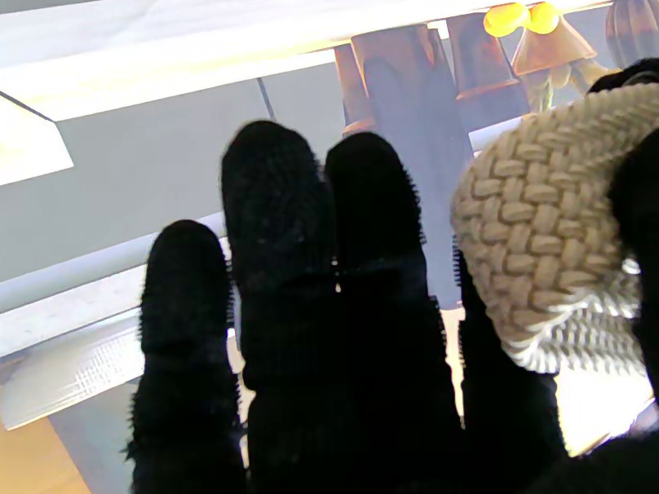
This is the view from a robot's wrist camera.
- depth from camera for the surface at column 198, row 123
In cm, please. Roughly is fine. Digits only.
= 34
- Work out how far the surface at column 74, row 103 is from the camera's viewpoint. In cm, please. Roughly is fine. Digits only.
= 32
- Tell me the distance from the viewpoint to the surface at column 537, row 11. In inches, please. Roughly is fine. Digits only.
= 16
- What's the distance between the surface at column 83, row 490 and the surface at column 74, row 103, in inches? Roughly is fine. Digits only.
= 10
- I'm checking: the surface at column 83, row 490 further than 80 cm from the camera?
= no
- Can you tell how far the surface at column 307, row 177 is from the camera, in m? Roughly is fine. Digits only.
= 0.08
